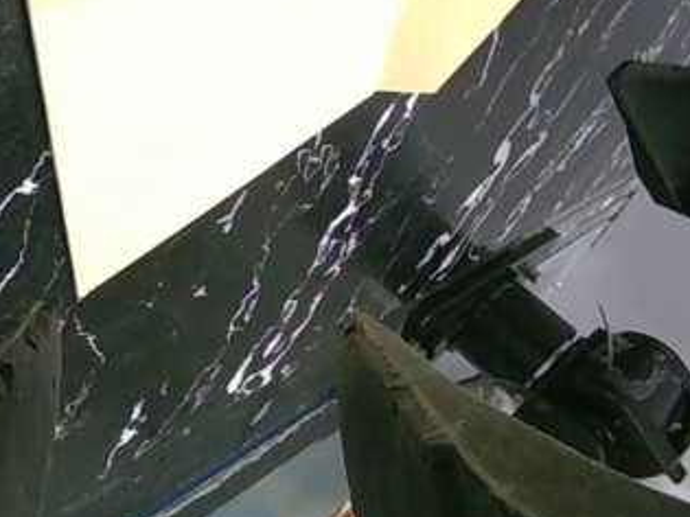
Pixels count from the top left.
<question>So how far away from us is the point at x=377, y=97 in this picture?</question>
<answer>Close to 0.298 m.</answer>
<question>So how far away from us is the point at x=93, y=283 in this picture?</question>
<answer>Close to 0.238 m.</answer>
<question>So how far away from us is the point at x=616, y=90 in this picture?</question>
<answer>Close to 0.407 m.</answer>
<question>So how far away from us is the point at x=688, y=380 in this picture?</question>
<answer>Close to 0.610 m.</answer>
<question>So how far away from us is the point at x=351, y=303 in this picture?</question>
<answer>Close to 0.440 m.</answer>
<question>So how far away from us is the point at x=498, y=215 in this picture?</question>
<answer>Close to 0.548 m.</answer>
